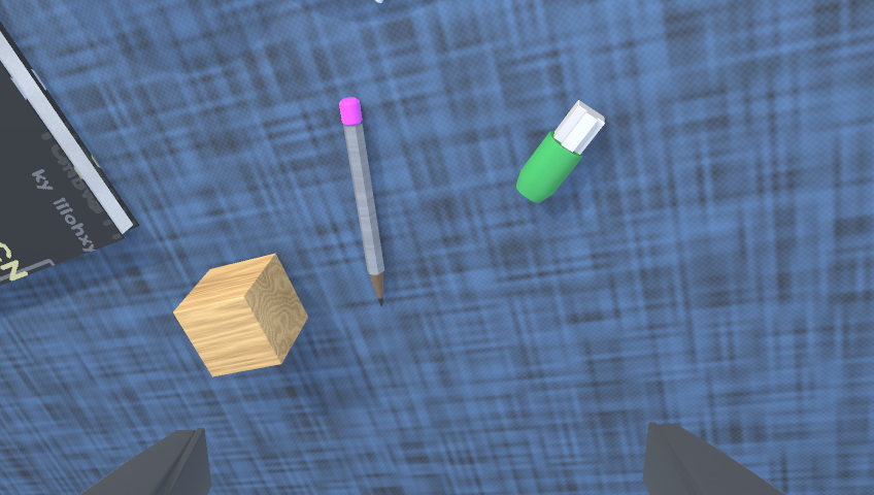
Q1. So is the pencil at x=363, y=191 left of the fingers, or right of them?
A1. Left.

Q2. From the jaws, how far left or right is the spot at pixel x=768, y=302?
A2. 13.9 cm right.

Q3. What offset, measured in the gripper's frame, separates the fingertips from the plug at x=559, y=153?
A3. 4.8 cm right, 2.1 cm up and 15.0 cm forward.

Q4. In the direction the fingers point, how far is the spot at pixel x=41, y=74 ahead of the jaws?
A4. Around 20.0 cm.

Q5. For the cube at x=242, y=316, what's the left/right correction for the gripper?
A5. 7.6 cm left.

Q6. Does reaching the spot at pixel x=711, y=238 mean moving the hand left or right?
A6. Right.

